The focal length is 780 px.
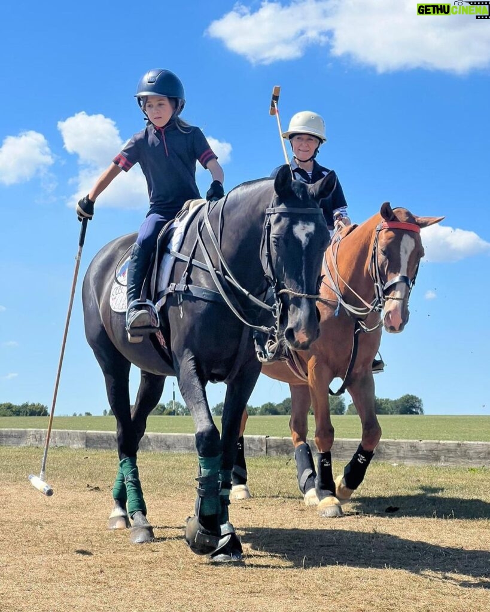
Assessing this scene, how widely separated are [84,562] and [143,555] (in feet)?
1.44

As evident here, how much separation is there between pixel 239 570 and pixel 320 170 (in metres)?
4.64

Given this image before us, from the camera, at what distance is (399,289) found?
7.20 meters

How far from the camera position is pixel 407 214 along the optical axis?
24.5ft

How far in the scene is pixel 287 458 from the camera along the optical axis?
12844 mm

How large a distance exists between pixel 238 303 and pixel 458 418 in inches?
1148

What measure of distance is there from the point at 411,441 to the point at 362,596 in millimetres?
7393

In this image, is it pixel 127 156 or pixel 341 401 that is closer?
pixel 127 156

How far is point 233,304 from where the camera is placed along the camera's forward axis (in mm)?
5410

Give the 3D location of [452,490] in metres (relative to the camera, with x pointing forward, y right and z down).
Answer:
(9.35, 2.47, 2.21)

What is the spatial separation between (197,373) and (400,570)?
6.17 feet

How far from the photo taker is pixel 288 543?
614 cm

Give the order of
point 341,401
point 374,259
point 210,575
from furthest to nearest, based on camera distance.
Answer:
point 341,401
point 374,259
point 210,575

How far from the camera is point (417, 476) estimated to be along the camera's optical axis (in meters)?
10.5

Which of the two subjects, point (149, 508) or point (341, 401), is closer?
point (149, 508)

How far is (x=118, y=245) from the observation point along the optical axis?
7.29m

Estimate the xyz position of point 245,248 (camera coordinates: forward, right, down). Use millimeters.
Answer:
(5410, 0, -399)

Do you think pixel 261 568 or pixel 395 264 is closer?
pixel 261 568

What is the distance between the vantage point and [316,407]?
7805mm

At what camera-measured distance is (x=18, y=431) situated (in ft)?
56.3

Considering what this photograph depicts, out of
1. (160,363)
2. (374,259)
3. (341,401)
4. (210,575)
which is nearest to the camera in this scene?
(210,575)

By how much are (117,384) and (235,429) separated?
162 centimetres

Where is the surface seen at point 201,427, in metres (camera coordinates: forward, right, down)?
(5.26, -0.29, 0.82)
